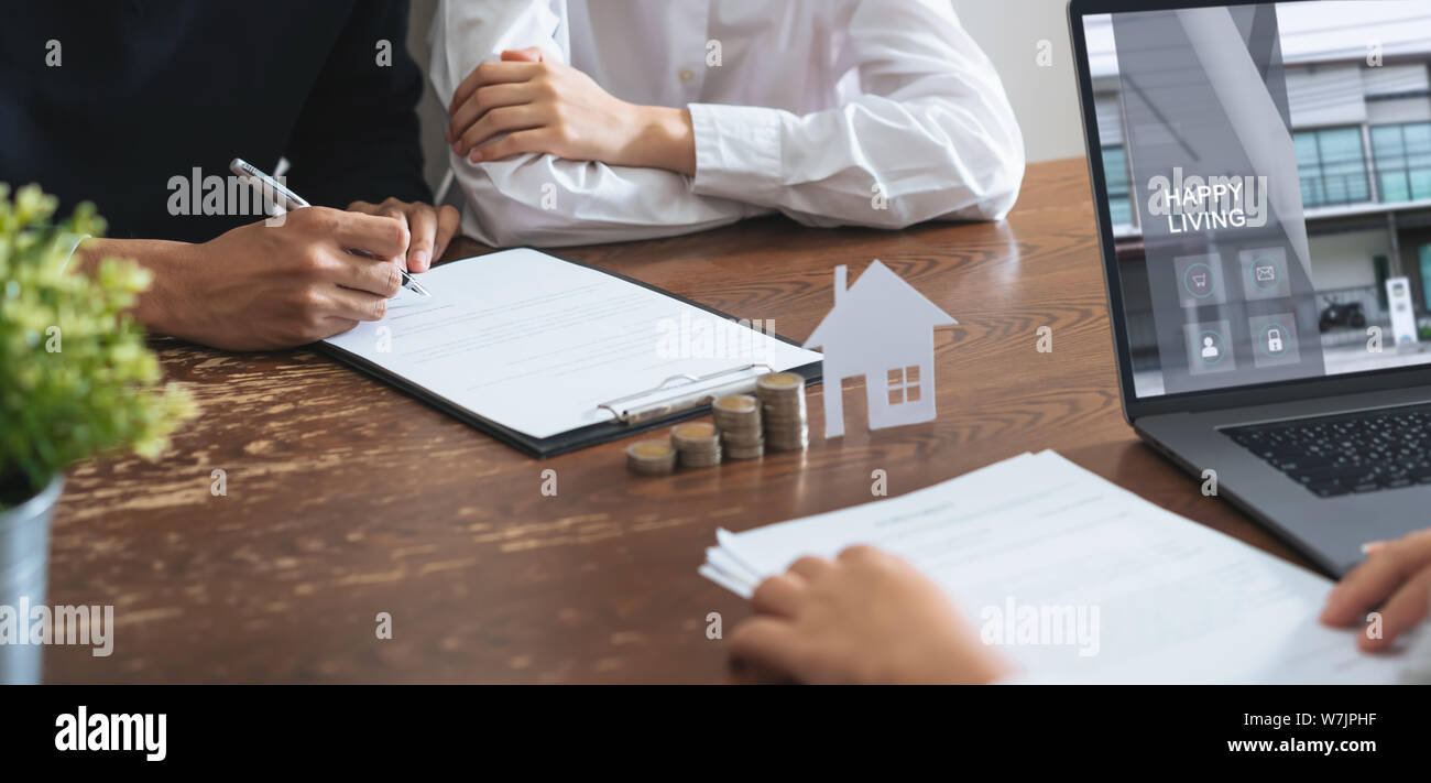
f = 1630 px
foreground pick, the black clipboard vs the silver pen seen at 296,204 = the black clipboard
the document in hand seen at 1083,583 distance to camera = 70.2 cm
point 885,186 camera depth = 119.5 cm
farther item, point 11,443 vs the paper house cutout seen at 878,348 = the paper house cutout seen at 878,348
depth reading for the clipboard metal clip = 86.2 cm
distance between the silver pen seen at 296,204 and the paper house cutout seen at 878,348 = 39.5 cm
point 305,165 camera range = 142.7 cm
point 498,35 depth value = 120.8 cm
